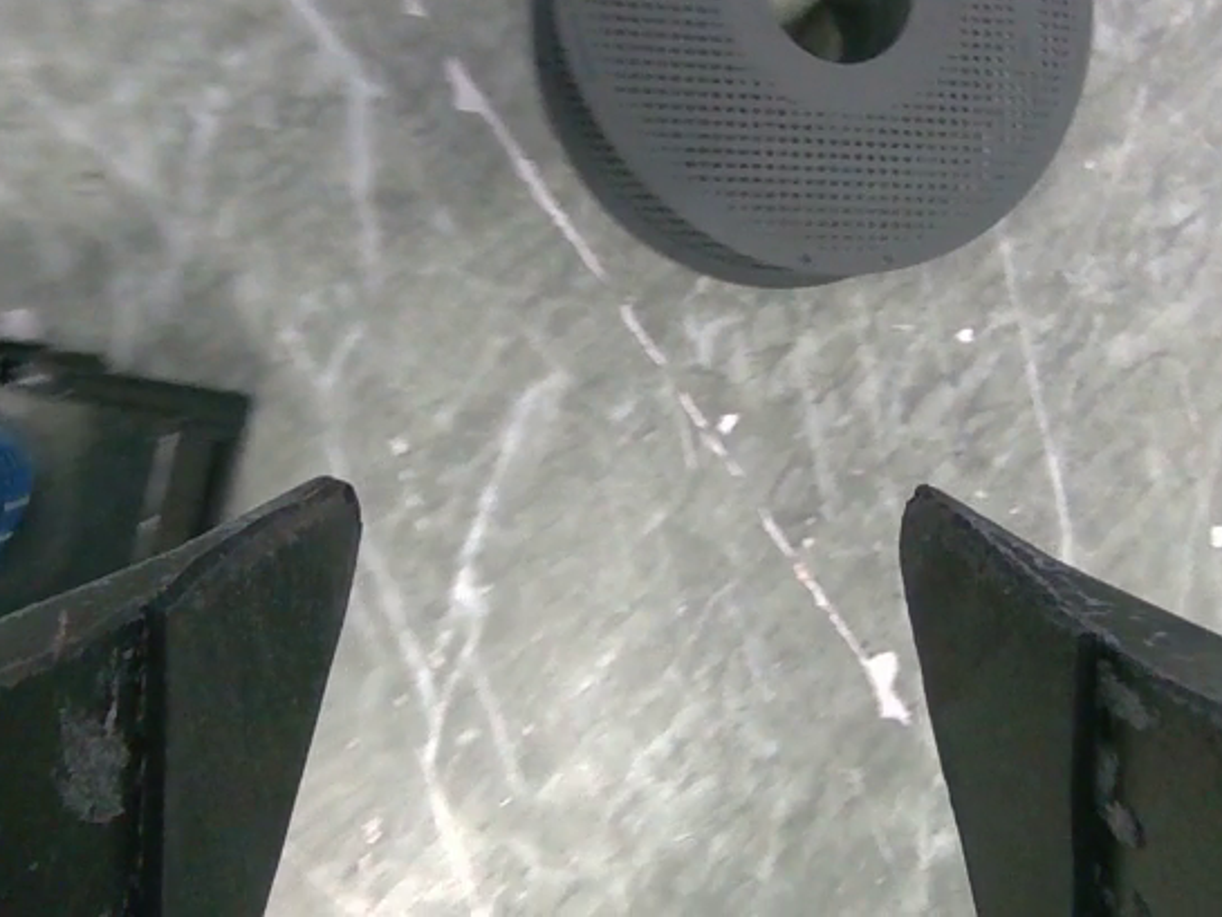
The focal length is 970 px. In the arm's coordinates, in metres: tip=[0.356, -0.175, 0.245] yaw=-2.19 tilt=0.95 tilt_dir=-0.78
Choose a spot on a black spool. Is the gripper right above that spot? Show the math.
Black spool: pixel (810, 14)
Where the gripper would land: (520, 454)
Offset right in the image ≈ 0.106 m
Offset up in the image ≈ 0.171 m
Image right, in the arm's axes = (cos(yaw), sin(yaw)) = (cos(-2.19), sin(-2.19)) = (-0.580, -0.814)
Image up, in the arm's axes = (-sin(yaw), cos(yaw)) = (0.814, -0.580)
Move = offset right * image right + offset up * image up = 0.106 * (-0.580, -0.814) + 0.171 * (0.814, -0.580) = (0.078, -0.185) m
Goal = tip + move = (0.356, -0.175) + (0.078, -0.185) = (0.434, -0.360) m
Distance to move = sqrt(0.078^2 + (-0.185)^2) = 0.201 m
Lined up (within 0.02 m)? 0.201 >= 0.02, so no
